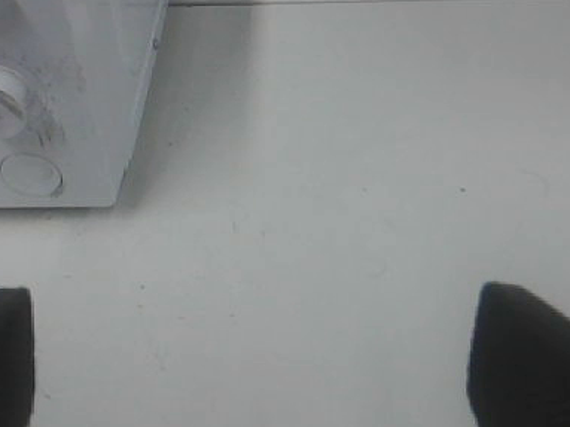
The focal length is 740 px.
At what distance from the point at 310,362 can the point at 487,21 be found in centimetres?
34.4

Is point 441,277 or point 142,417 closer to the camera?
point 142,417

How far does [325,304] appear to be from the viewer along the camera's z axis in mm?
428

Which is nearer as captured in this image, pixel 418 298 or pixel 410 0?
pixel 418 298

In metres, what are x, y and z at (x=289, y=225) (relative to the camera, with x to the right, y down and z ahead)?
(0.003, 0.007, 0.464)

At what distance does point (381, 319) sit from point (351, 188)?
9.9 centimetres

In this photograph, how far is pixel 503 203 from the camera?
47.7cm

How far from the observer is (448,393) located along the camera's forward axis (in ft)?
1.288

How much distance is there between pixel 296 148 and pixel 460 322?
0.163m

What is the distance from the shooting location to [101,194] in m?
0.443

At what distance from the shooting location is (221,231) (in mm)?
462

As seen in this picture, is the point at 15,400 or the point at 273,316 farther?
the point at 273,316

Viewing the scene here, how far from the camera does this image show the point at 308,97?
54.4 cm

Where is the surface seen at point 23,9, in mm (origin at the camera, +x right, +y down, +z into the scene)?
(-125, -97, 343)

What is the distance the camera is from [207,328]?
0.417 metres

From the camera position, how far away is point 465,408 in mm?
388

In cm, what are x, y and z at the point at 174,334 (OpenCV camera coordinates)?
(-6.1, 6.6, 41.5)

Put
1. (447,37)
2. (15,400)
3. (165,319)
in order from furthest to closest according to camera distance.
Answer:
(447,37), (165,319), (15,400)

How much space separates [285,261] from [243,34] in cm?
23.2

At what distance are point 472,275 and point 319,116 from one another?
16.1cm

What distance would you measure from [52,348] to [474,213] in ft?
0.861

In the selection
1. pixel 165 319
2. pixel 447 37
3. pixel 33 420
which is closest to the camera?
pixel 33 420

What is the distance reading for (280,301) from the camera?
1.406ft
